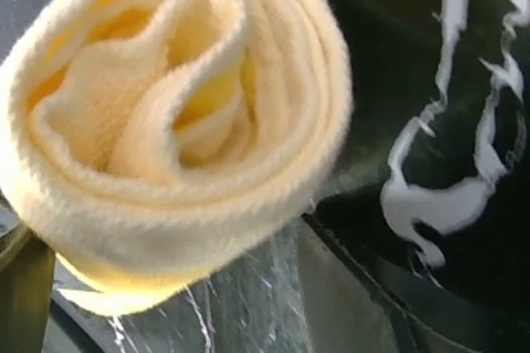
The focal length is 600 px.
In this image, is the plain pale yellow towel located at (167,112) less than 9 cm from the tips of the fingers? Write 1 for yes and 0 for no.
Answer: 1
